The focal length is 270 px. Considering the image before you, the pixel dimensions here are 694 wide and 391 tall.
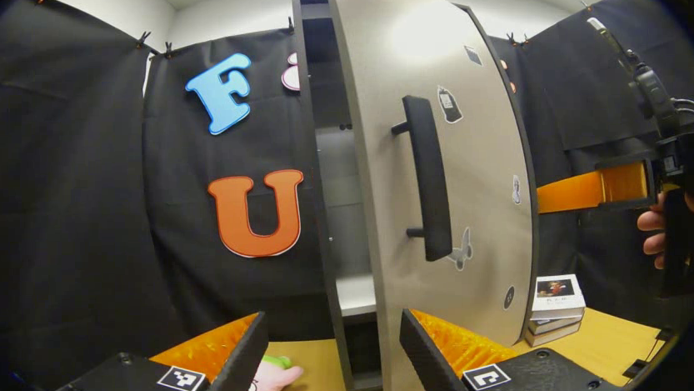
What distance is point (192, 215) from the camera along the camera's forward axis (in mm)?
744

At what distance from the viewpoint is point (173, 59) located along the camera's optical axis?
2.589ft

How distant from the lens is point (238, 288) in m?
0.742

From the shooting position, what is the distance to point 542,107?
900 mm

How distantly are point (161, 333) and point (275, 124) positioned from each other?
873 millimetres

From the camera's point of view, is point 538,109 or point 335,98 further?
point 538,109

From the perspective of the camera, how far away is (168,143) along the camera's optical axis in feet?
2.482

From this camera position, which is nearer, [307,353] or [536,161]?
[307,353]

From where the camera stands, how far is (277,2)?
0.917 metres

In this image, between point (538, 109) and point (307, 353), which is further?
point (538, 109)

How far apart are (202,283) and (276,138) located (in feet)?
1.938

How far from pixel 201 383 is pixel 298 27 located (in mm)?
499

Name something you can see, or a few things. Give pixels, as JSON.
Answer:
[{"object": "cabinet", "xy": [342, 244]}]

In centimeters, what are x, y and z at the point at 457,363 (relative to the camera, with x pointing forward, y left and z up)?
(8.2, -4.7, -7.8)

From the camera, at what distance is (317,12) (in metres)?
0.393

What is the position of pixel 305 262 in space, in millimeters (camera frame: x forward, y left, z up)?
(768, 124, -227)

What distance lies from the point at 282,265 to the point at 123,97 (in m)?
0.862

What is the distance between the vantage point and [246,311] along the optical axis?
0.740 metres
